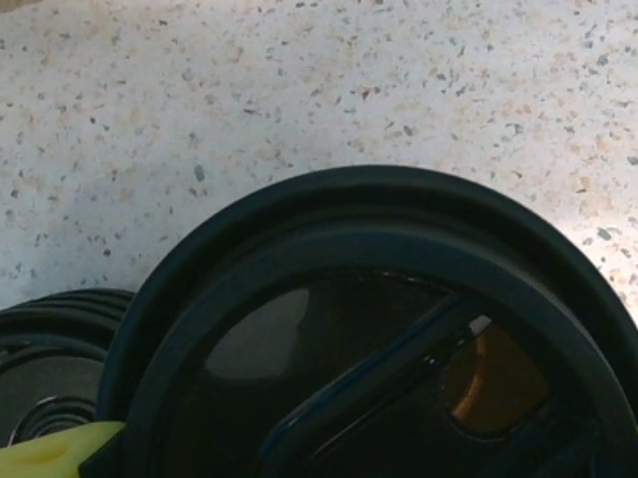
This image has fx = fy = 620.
Measure how far the takeout coffee at pixel (371, 439) and the spot at pixel (573, 59) are from each other.
[1] 59.9 centimeters [2] 116.1 centimeters [3] 30.9 centimeters [4] 16.0 centimeters
=> 4
Quick one: depth of the takeout coffee at pixel (371, 439)?
[1] 5.3 centimeters [2] 9.1 centimeters [3] 3.1 centimeters
=> 2
What's the distance from my viewpoint to the spot at pixel (274, 265)?
[1] 8.5 centimeters [2] 27.0 centimeters [3] 4.8 centimeters [4] 15.2 centimeters
=> 1
Which is at a greater distance from the camera, the spot at pixel (610, 228) or the spot at pixel (621, 447)?
[1] the spot at pixel (610, 228) [2] the spot at pixel (621, 447)
=> 1
If you measured from the camera, would the spot at pixel (573, 59) or the spot at pixel (573, 420) be closer?
[1] the spot at pixel (573, 420) [2] the spot at pixel (573, 59)
=> 1
